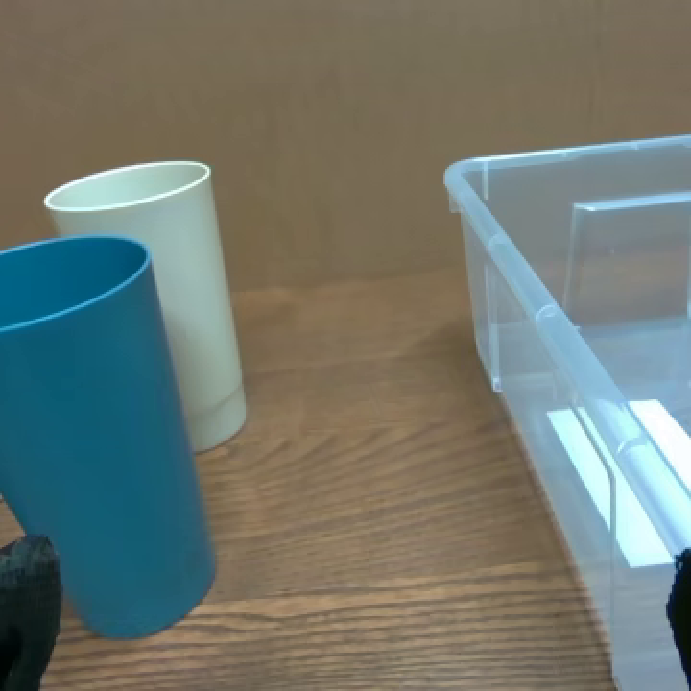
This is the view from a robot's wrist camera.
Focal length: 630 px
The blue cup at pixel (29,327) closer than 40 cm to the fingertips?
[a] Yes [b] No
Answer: [a] Yes
